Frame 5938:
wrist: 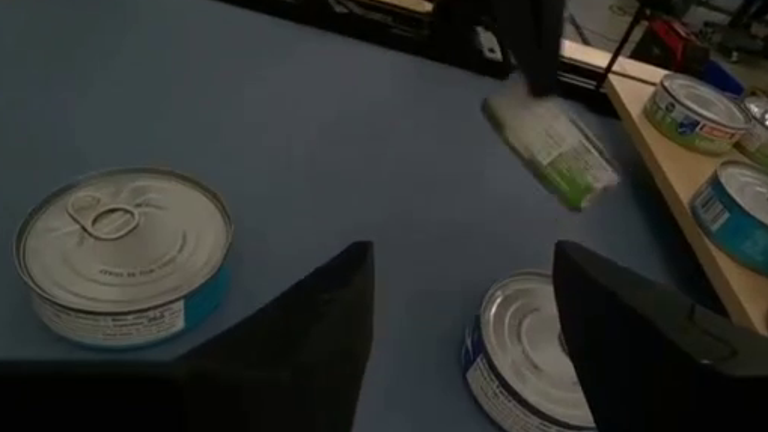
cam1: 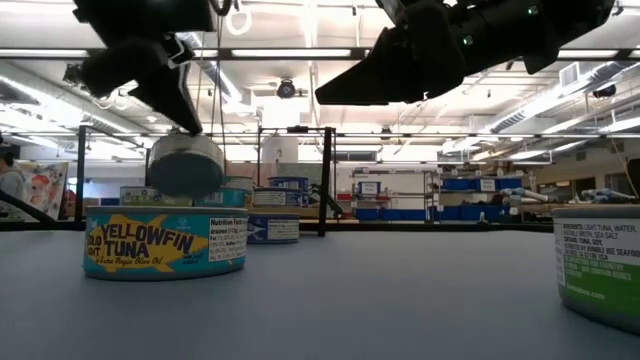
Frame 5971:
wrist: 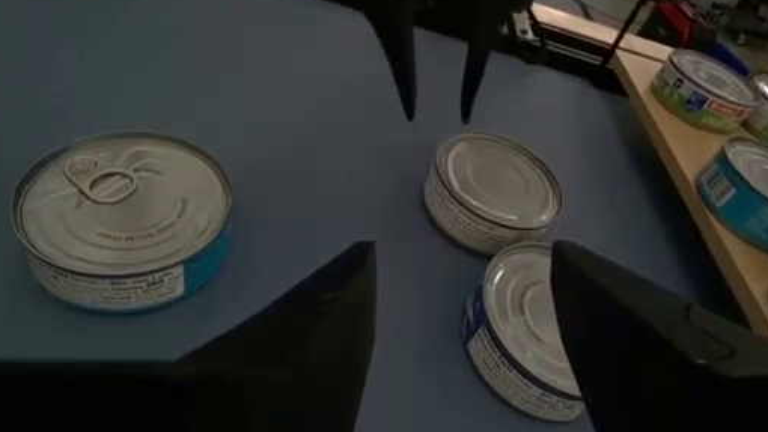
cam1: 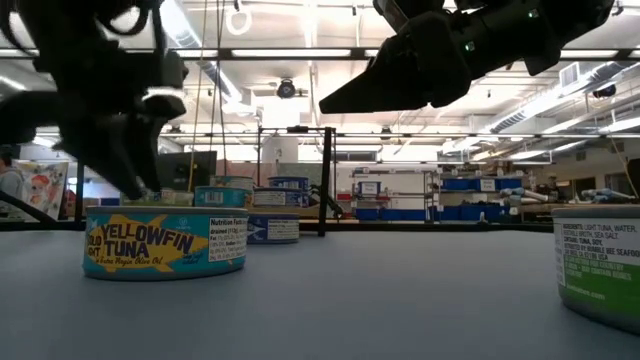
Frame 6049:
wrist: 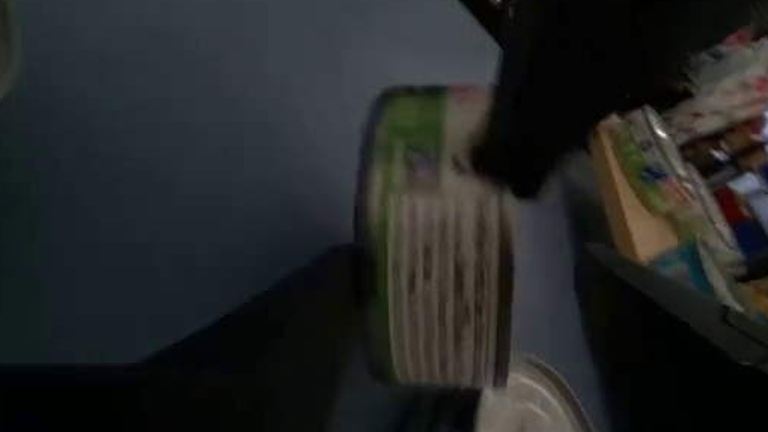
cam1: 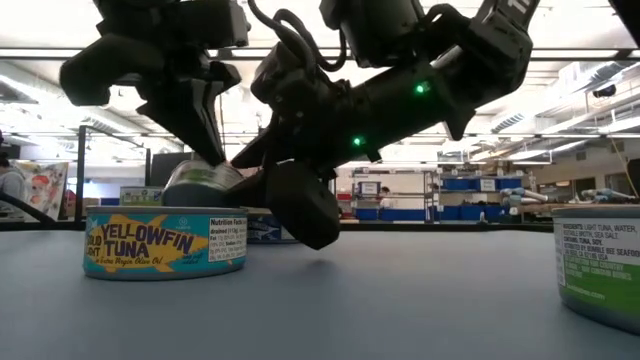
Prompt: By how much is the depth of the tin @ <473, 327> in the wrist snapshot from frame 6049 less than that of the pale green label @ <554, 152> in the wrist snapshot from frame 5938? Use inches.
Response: 5.3 inches.

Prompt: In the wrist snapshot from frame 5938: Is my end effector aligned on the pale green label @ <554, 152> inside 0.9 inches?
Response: No.

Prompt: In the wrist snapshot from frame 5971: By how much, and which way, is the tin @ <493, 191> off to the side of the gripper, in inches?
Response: Right by 1.4 inches.

